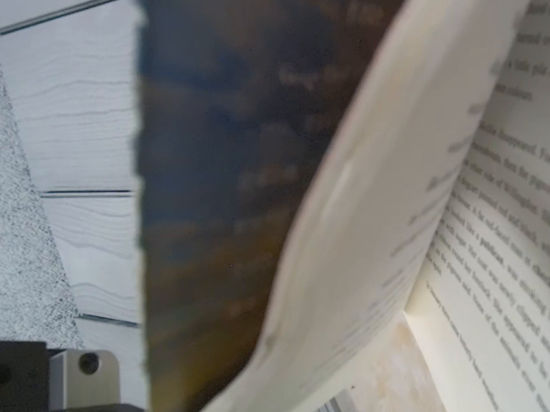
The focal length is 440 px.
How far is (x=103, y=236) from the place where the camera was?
49.9 centimetres

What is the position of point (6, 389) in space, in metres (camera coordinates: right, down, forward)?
(-0.076, 0.051, 0.158)

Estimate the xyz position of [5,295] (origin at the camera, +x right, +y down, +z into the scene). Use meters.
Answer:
(-0.242, 0.079, 0.505)

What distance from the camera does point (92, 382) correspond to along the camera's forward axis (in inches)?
6.41

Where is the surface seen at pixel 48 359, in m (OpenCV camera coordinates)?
(-0.069, 0.047, 0.169)

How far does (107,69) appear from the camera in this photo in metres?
0.441

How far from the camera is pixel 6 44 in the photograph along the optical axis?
1.437ft

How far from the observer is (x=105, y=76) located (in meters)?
0.443

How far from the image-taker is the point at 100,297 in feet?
1.715

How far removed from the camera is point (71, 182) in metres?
0.477

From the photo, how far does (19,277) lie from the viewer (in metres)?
0.504

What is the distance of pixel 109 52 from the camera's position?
0.437 m
